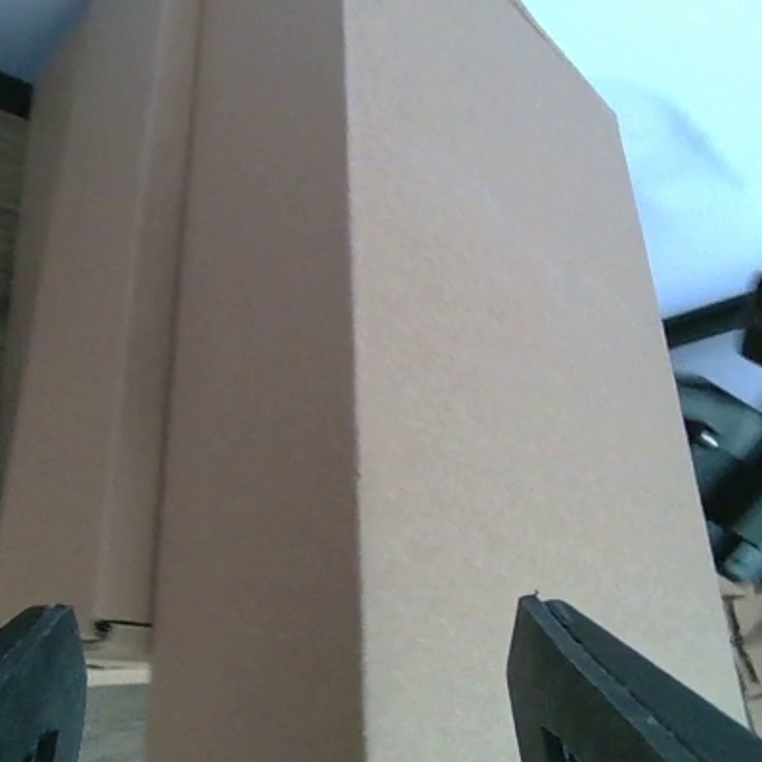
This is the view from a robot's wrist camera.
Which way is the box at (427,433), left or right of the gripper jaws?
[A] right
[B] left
A
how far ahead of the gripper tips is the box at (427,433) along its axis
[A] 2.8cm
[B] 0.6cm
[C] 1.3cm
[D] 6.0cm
D
